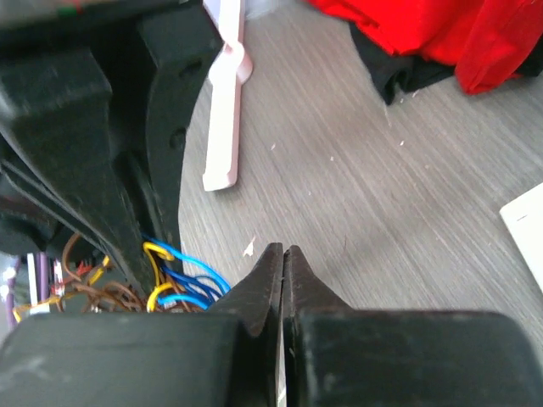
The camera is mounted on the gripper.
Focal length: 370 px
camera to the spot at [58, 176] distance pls approx. 101 millimetres
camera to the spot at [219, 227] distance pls approx. 388 millimetres
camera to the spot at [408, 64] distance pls approx. 370 millimetres
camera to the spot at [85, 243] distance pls approx. 377 millimetres
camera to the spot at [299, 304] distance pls approx. 83 millimetres
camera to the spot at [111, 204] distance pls approx. 124 millimetres
